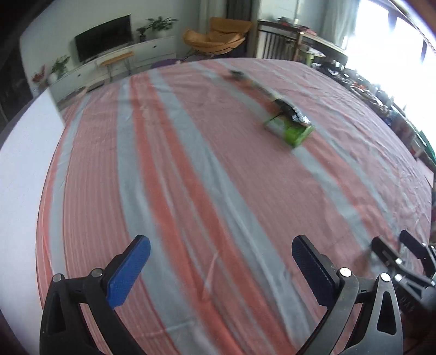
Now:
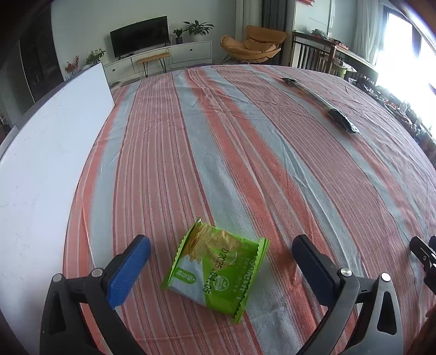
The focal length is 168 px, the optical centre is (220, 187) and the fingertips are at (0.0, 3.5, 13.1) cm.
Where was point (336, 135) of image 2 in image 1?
[277, 131]
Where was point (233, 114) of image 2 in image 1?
[162, 124]
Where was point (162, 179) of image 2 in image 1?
[93, 203]
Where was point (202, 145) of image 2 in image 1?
[127, 164]
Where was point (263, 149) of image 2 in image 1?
[183, 161]
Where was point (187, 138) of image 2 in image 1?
[116, 158]
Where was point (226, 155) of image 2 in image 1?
[144, 173]
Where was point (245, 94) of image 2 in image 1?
[179, 99]
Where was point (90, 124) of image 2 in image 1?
[42, 153]
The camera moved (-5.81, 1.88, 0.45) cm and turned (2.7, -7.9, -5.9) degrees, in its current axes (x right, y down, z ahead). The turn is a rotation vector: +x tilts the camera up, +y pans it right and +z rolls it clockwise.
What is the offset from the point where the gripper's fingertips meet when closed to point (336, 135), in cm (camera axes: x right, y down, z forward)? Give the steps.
Same point in image 1: (277, 131)
Lens distortion: too large to triangulate
Estimated depth ≈ 19.3 cm
Right of the camera ≈ 16.9 cm
Down from the camera ≈ -7.5 cm
Offset = (right, down, depth) - fingertips = (16.9, -7.5, 19.3) - (0.0, 3.5, 13.1) = (16.9, -11.0, 6.2) cm
Would closing now pinch that exact spot? no
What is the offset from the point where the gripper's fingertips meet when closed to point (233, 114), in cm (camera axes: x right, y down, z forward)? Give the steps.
Same point in image 1: (162, 124)
Lens distortion: too large to triangulate
Estimated depth ≈ 21.0 cm
Right of the camera ≈ 1.8 cm
Down from the camera ≈ -9.8 cm
Offset = (right, down, depth) - fingertips = (1.8, -9.8, 21.0) - (0.0, 3.5, 13.1) = (1.8, -13.3, 7.9) cm
Would closing now pinch that exact spot? no
